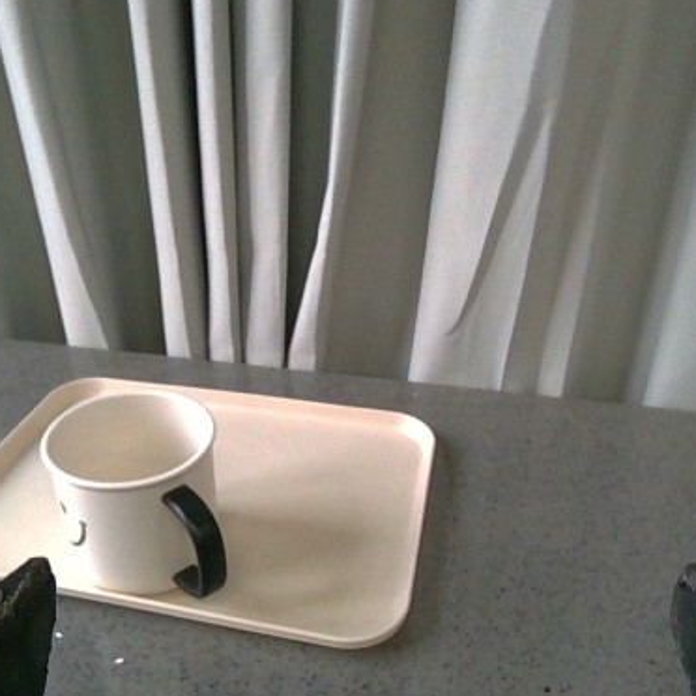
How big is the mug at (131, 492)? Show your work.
Physical size ≈ 12.0 cm
Opposite edges: (123, 392), (140, 594)
Apparent size = √((140 − 123)² + (594 − 392)²) = 203 px
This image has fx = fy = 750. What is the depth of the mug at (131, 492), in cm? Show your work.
Depth = focal length × physical size ÷ apparent size = 750 × 12.0 ÷ 203 = 44.3 cm
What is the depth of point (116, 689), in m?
0.378
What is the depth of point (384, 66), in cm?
51.7
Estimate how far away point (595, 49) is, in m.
0.466
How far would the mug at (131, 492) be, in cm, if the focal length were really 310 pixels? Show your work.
Depth = focal length × physical size ÷ apparent size = 310 × 12.0 ÷ 203 = 18.3 cm
